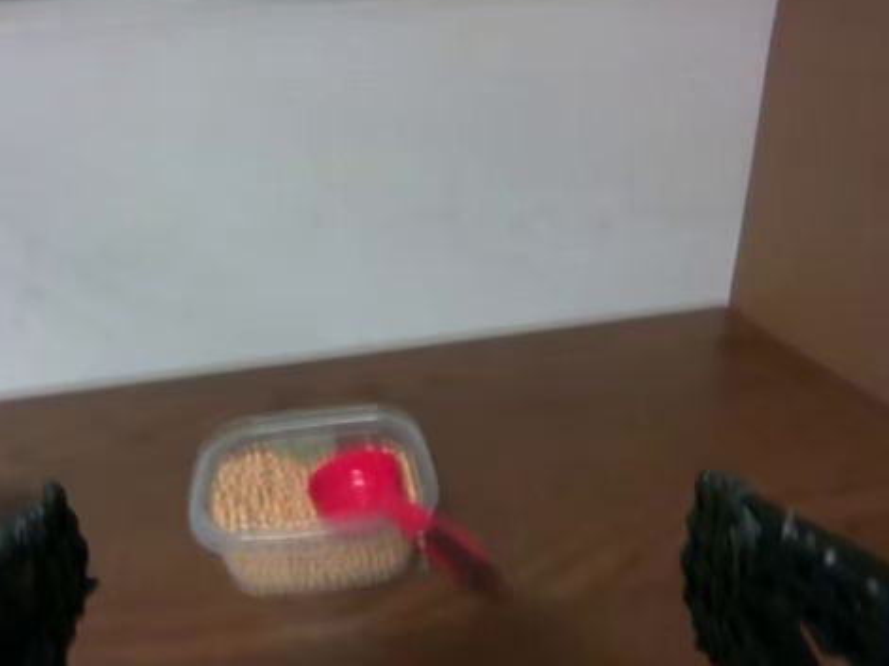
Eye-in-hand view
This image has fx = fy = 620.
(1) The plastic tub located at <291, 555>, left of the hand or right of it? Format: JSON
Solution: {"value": "left"}
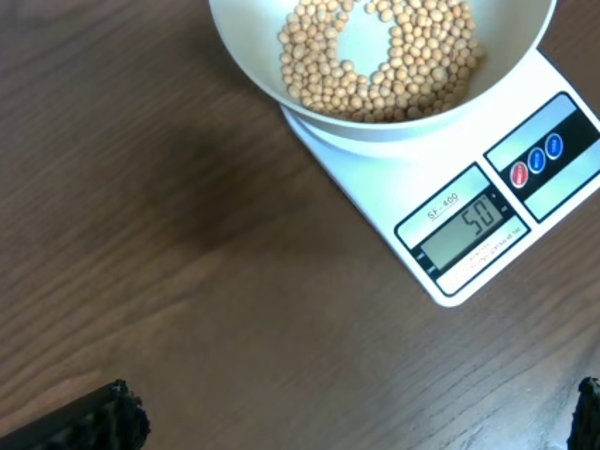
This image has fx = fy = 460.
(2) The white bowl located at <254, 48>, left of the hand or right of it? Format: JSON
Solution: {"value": "left"}
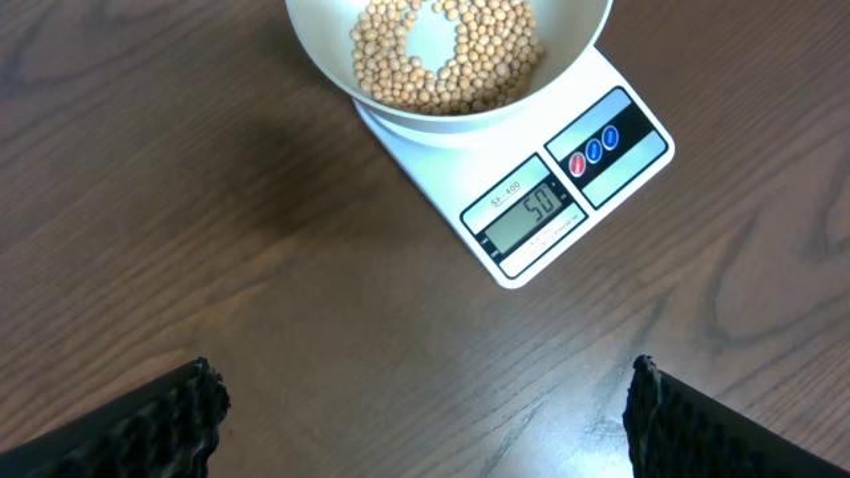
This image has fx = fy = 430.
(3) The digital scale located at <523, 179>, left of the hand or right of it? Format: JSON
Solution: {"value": "right"}
